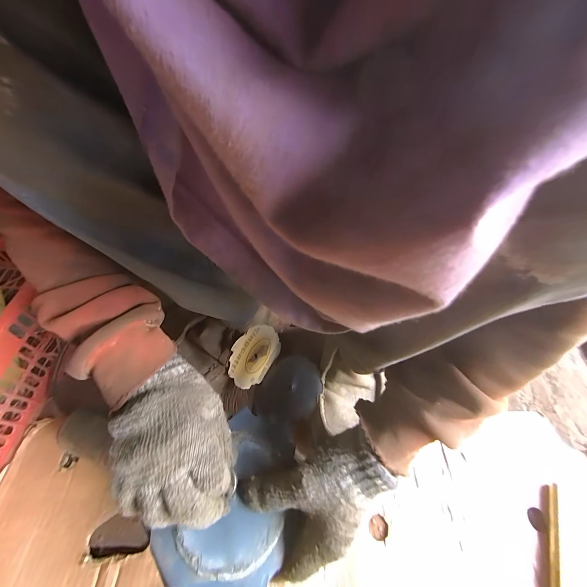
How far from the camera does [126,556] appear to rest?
298 mm

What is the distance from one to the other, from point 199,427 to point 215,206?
18.5cm

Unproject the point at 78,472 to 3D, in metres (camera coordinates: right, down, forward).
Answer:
(-0.283, 0.235, 0.343)

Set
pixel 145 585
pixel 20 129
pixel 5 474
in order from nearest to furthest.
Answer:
pixel 20 129, pixel 145 585, pixel 5 474

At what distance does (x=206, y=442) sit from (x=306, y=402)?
0.183 meters

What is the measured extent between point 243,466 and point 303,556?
3.70 inches

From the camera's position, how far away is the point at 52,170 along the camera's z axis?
152 millimetres

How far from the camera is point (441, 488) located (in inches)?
14.36

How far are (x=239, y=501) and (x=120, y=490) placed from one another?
11.1 centimetres

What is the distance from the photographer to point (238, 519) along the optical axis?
25.7 cm

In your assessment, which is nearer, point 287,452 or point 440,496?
point 287,452

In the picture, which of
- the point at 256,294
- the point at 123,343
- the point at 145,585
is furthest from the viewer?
the point at 145,585

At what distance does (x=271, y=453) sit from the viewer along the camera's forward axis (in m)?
0.298

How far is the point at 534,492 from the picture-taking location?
0.368 m

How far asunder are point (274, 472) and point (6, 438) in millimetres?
371

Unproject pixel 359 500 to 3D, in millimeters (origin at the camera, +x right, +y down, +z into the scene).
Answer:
(57, 180, 226)

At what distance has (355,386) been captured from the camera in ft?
1.268

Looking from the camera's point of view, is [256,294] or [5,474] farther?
[5,474]

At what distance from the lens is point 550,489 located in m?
0.362

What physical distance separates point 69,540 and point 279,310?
1.246ft

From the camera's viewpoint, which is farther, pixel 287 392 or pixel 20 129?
pixel 287 392

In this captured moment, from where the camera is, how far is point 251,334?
0.398 metres

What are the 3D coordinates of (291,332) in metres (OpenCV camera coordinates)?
(-0.004, 0.079, 0.531)
